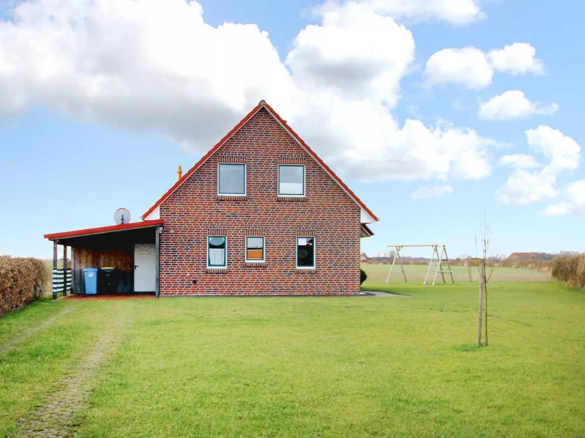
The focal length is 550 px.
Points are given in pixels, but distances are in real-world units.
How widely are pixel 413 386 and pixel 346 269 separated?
15887 millimetres

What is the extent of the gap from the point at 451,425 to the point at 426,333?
6.23m

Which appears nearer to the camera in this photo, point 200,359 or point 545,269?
point 200,359

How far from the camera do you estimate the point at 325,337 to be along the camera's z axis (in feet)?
38.1

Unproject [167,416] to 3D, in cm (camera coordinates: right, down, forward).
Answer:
(-144, 229, 638)

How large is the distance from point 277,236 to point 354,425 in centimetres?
1704

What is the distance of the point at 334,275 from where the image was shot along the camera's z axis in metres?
23.4

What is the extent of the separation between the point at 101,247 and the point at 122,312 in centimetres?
885

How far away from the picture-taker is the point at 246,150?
23.0 meters

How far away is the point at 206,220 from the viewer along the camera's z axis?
22.5 metres

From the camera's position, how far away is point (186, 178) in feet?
73.6

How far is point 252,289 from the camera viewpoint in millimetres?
22734

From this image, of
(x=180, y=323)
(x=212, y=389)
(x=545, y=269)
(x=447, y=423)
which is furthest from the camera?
(x=545, y=269)

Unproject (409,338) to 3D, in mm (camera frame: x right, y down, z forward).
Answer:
(2460, 2516, 11503)

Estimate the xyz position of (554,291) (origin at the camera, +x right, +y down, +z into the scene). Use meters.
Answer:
(13.23, 3.68, 27.62)

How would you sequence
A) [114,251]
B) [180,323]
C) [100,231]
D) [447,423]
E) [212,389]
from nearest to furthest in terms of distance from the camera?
[447,423]
[212,389]
[180,323]
[100,231]
[114,251]

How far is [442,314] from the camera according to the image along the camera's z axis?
53.0 feet

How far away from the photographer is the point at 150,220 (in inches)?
853

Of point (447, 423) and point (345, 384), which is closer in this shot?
point (447, 423)

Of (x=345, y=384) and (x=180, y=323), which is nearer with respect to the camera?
(x=345, y=384)

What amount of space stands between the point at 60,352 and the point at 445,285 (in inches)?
1028

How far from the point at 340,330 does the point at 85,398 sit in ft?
21.8

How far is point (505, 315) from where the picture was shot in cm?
1620
